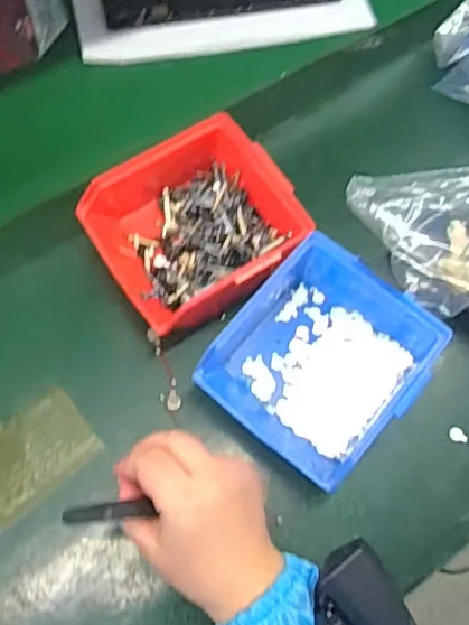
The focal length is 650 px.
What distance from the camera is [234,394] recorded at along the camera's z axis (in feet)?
1.536

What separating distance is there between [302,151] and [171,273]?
0.161 meters

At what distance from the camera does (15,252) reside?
50.0 cm

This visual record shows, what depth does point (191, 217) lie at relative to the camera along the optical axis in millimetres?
514

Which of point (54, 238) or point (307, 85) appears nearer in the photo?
point (54, 238)

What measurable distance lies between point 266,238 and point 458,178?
0.172 metres

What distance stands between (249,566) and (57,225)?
0.966ft

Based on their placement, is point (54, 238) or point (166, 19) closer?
point (54, 238)

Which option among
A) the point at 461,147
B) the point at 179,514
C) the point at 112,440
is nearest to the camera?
the point at 179,514

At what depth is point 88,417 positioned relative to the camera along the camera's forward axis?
18.01 inches

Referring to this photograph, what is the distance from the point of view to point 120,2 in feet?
2.012

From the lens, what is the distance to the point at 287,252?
450 mm

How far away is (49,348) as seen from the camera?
18.55 inches

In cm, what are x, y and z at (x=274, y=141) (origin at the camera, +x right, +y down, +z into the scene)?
(3.4, -14.6, 55.0)

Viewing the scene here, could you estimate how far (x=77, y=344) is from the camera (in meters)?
0.475

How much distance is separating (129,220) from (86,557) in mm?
251

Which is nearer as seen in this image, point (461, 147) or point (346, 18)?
point (461, 147)

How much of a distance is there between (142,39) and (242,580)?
18.73 inches

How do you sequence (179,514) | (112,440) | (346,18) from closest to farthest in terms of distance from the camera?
1. (179,514)
2. (112,440)
3. (346,18)

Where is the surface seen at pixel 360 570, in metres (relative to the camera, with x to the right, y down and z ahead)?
(0.069, 0.141, 0.357)

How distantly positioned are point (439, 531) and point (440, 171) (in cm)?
28.6

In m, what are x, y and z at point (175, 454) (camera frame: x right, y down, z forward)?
(-0.035, 0.083, 0.383)

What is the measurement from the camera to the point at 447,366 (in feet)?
1.575
